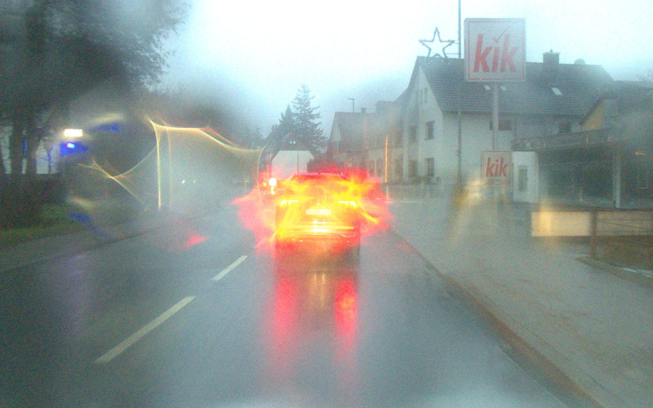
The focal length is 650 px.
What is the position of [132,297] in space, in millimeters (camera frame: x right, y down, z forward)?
(-2487, 1144, 8448)

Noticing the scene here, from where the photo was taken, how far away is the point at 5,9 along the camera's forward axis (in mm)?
11619

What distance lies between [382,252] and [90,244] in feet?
22.6

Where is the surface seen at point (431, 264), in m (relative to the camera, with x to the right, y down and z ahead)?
(1.89, 1.04, 11.71)

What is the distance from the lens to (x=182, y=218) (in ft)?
80.0

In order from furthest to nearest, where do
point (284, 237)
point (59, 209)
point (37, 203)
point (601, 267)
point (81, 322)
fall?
point (59, 209) → point (37, 203) → point (284, 237) → point (601, 267) → point (81, 322)

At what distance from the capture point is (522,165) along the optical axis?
1564 inches

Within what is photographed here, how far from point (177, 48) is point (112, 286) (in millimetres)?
17840

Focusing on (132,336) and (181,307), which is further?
(181,307)

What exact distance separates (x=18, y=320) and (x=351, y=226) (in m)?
6.81

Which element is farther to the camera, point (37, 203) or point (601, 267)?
point (37, 203)

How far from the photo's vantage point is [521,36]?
21357mm

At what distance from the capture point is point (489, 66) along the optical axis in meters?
21.4

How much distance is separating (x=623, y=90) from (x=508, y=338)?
3655 cm

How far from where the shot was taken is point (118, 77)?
707 inches

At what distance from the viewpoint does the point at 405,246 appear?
14795 millimetres

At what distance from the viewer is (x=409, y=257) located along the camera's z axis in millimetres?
13183

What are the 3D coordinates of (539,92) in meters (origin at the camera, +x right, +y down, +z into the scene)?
(16.95, -8.44, 51.35)

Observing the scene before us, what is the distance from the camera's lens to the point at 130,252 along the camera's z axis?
1359cm

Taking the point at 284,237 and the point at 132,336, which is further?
the point at 284,237

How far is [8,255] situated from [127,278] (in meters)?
4.50

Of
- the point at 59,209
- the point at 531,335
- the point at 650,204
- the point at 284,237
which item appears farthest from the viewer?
the point at 59,209

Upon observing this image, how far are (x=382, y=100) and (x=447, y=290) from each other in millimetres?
60250
